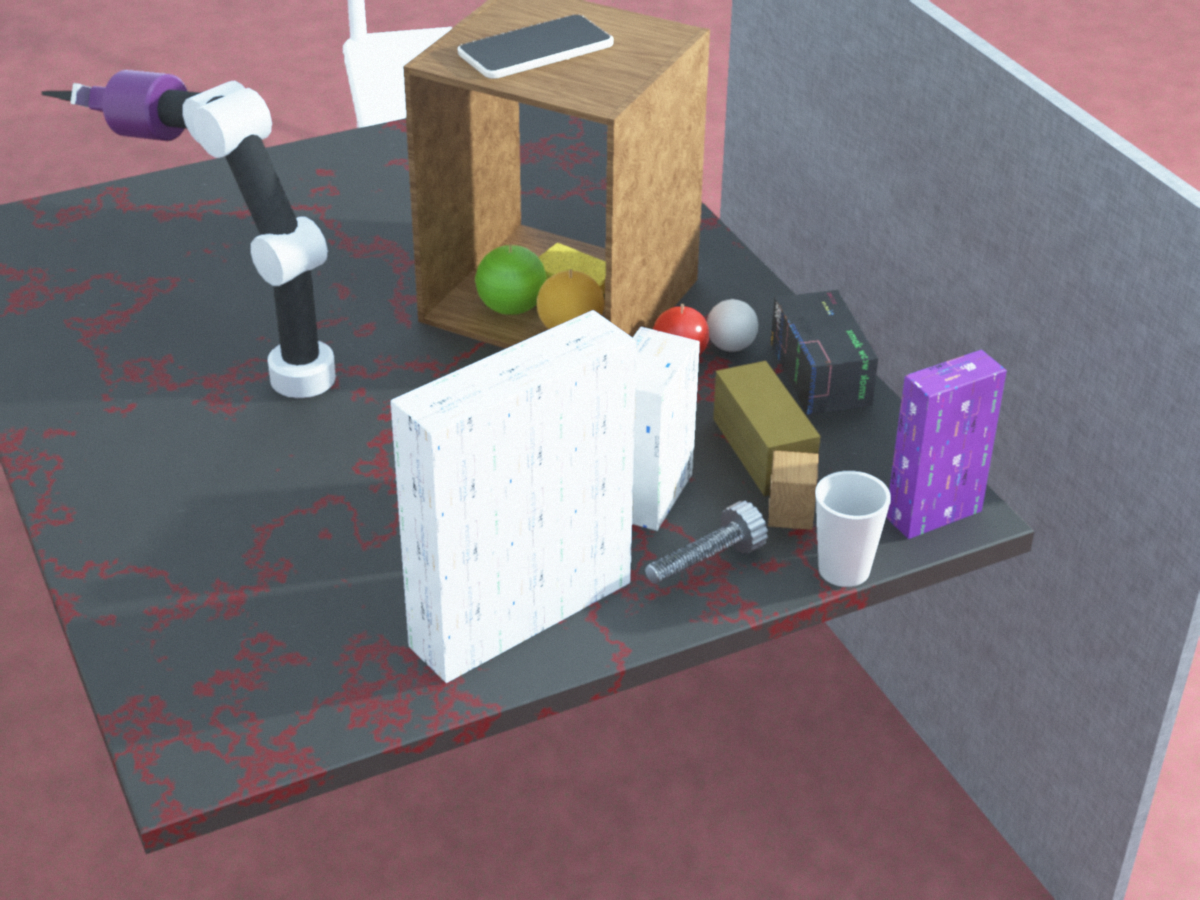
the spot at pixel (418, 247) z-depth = 2.05 m
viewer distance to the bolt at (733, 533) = 1.79 m
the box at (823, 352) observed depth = 1.96 m
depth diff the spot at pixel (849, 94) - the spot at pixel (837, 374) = 0.45 m
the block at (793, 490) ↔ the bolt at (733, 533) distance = 0.08 m
